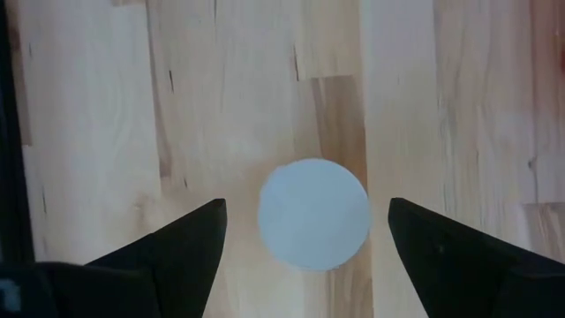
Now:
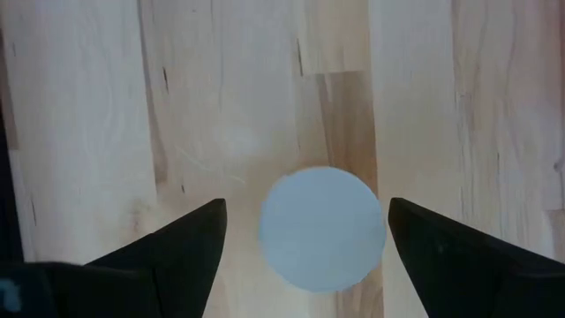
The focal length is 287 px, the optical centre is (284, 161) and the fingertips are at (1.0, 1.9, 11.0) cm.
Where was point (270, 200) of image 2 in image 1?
[268, 186]
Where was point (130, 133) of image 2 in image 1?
[137, 131]
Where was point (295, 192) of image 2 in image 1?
[290, 180]
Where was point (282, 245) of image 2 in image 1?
[279, 227]
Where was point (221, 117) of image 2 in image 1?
[222, 116]
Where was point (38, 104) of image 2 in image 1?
[51, 103]
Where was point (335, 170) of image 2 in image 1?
[327, 162]
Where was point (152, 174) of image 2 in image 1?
[157, 169]
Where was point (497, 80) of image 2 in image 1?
[476, 85]
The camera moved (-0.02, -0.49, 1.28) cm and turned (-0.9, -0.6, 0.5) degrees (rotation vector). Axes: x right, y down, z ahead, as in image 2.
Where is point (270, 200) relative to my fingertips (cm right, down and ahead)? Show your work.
In image 1: (268, 186)
Lens distortion: small
Corrected for the turn = (268, 186) rotated by (0.9, 0.6, -0.5) degrees = (271, 182)
Parallax in y = 182 − 200 = -18 px
Pixels from centre = 182 − 161 = 21 px
Depth = (focal length × move down − pixels from centre × move ahead) ÷ parallax = (287 × (-0.49) − 21 × 1.28) ÷ (-18) = (-140.63 − 26.88) ÷ (-18) = -167.51 ÷ (-18) = 9.3 cm
Right of the camera = (x − centre x) × depth ÷ focal length = (270 − 284) × 9.3 ÷ 287 = -0.5 cm
Down from the camera = (y − centre y) × depth ÷ focal length = (200 − 161) × 9.3 ÷ 287 = 1.3 cm
Offset = (right, down, depth) − fingertips = (-0.5, 1.3, 9.3) − (1.0, 1.9, 11.0) = (-1.5, -0.6, -1.7) cm
Would closing now pinch that exact spot? maybe
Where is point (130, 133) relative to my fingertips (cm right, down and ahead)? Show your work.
In image 1: (137, 131)
Lens distortion: small
Corrected for the turn = (137, 131) rotated by (0.9, 0.6, -0.5) degrees = (140, 128)
Parallax in x = 140 − 130 = 10 px
Pixels from centre = 140 − 284 = -144 px
Depth = (focal length × move right − pixels from centre × move ahead) ÷ parallax = (287 × (-0.02) − (-144) × 1.28) ÷ 10 = (-5.74 − (-184.32)) ÷ 10 = 178.58 ÷ 10 = 17.9 cm
Right of the camera ≈ -9.8 cm
Down from the camera ≈ -1.7 cm
Offset = (right, down, depth) − fingertips = (-9.8, -1.7, 17.9) − (1.0, 1.9, 11.0) = (-10.8, -3.6, 6.9) cm
Would closing now pinch that exact spot? no
